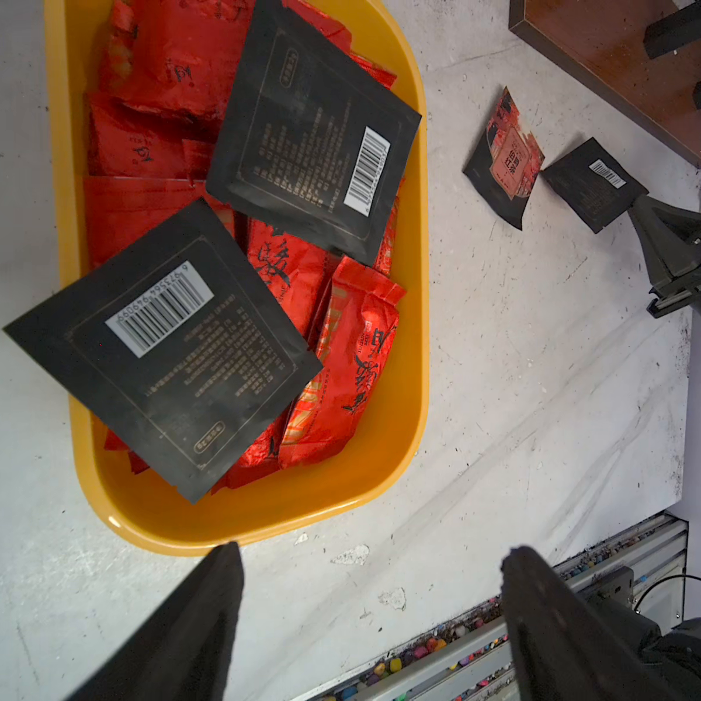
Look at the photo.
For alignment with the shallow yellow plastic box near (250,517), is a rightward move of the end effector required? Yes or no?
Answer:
No
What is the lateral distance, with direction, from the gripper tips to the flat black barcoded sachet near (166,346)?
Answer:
Left by 80 mm
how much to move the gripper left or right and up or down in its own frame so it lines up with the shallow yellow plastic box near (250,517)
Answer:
Left by 59 mm, down by 62 mm
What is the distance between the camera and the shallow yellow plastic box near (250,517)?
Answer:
184 mm
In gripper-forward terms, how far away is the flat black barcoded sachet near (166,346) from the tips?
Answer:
71 mm
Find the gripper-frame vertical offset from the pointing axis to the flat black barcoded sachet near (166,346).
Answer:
Up by 20 mm
